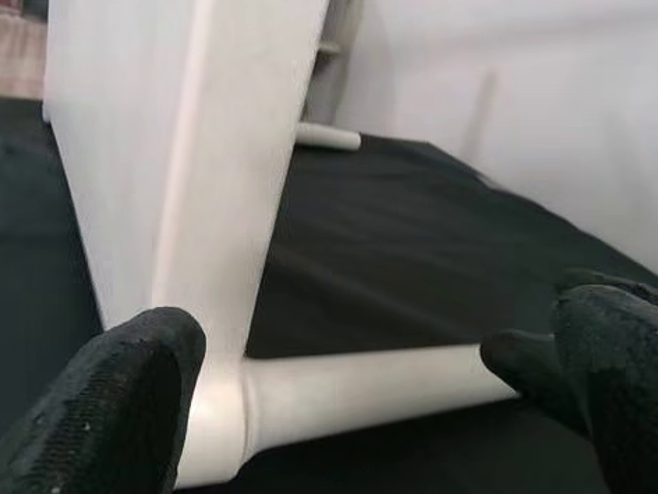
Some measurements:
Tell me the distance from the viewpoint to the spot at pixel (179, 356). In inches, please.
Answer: ~3.5 inches
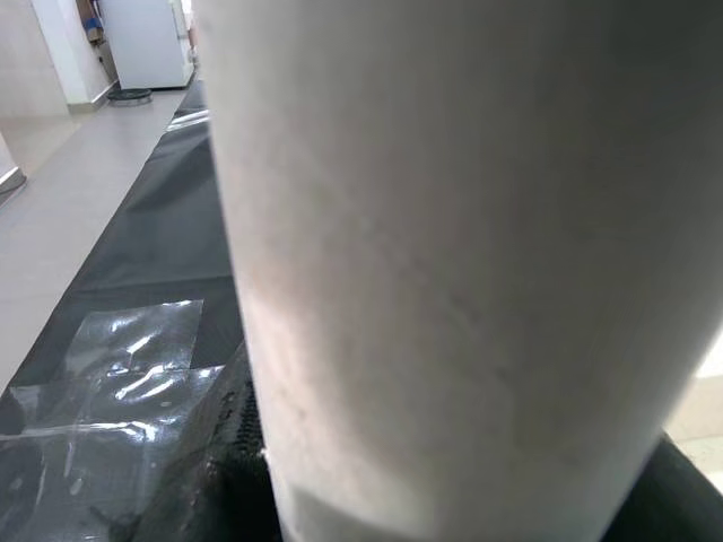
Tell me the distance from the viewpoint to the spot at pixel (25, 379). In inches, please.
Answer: ~12.2 inches
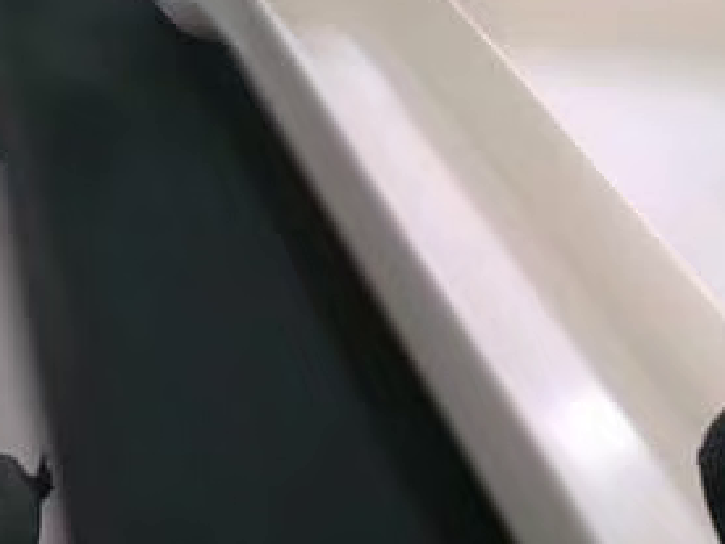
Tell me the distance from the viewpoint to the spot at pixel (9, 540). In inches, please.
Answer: ~3.4 inches
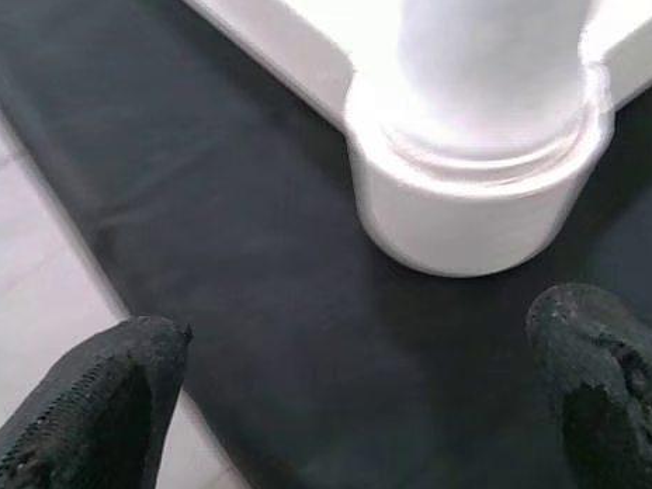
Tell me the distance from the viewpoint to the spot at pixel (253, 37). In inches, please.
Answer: ~9.2 inches
